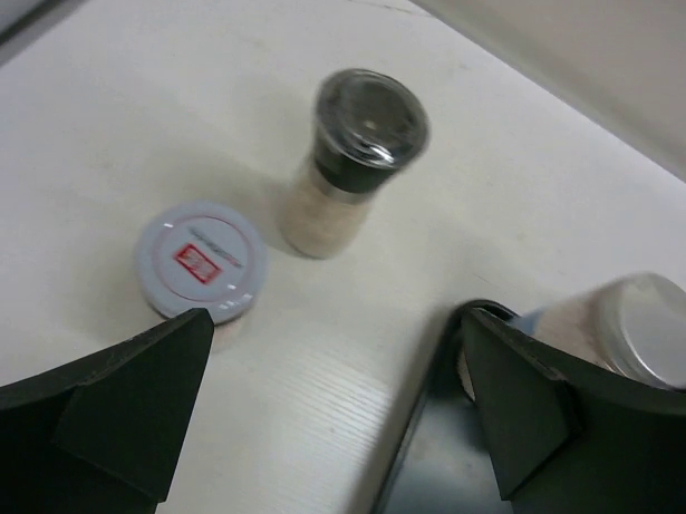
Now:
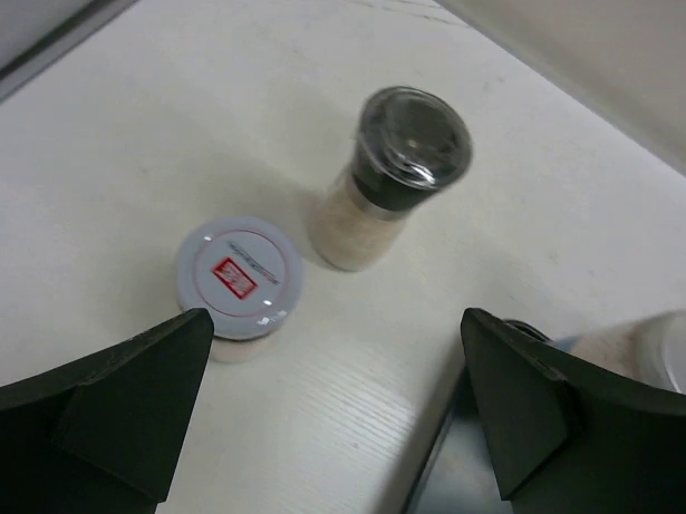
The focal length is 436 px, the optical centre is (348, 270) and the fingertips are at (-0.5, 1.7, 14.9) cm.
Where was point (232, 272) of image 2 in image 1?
[195, 257]
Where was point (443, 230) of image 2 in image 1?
[411, 214]
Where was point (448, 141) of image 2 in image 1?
[405, 120]
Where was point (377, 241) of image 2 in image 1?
[343, 225]
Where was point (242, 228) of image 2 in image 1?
[204, 214]
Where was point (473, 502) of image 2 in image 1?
[454, 478]
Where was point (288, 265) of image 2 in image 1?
[252, 250]
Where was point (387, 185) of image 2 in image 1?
[347, 167]
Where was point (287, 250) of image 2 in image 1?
[250, 235]
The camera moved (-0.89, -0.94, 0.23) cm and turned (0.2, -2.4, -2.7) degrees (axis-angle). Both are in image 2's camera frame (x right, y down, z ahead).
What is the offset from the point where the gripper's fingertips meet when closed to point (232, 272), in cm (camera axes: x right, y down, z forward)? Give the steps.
In image 1: (195, 257)
Lens distortion: small
Corrected for the turn = (195, 257) rotated by (-0.2, 2.4, 2.7) degrees = (216, 252)
Parallax in y = 252 - 272 = -20 px
Pixels from centre = 252 - 270 = -18 px
Depth = (focal length * move down - pixels from centre * move ahead) / parallax = (436 * (-0.94) - (-18) * 0.23) / (-20) = (-409.84 - (-4.14)) / (-20) = -405.7 / (-20) = 20.3 cm
Right of the camera = (x - centre x) * depth / focal length = (232 - 348) * 20.3 / 436 = -5.4 cm
Down from the camera = (y - centre y) * depth / focal length = (272 - 270) * 20.3 / 436 = 0.1 cm
From the fingertips = (right, down, depth) - fingertips = (-5.4, 0.1, 20.3) - (-0.5, 1.7, 14.9) = (-4.9, -1.6, 5.4) cm
Between the fingers? no
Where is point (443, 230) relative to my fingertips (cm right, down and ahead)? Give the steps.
In image 1: (411, 214)
Lens distortion: small
Corrected for the turn = (411, 214) rotated by (-0.2, 2.4, 2.7) degrees = (432, 219)
Parallax in x = 432 - 443 = -11 px
Pixels from centre = 432 - 348 = 84 px
Depth = (focal length * move right - pixels from centre * move ahead) / parallax = (436 * (-0.89) - 84 * 0.23) / (-11) = (-388.04 - 19.32) / (-11) = -407.36 / (-11) = 37.0 cm
Right of the camera = (x - centre x) * depth / focal length = (443 - 348) * 37.0 / 436 = 8.1 cm
Down from the camera = (y - centre y) * depth / focal length = (230 - 270) * 37.0 / 436 = -3.4 cm
From the fingertips = (right, down, depth) - fingertips = (8.1, -3.4, 37.0) - (-0.5, 1.7, 14.9) = (8.6, -5.1, 22.1) cm
Between the fingers? no
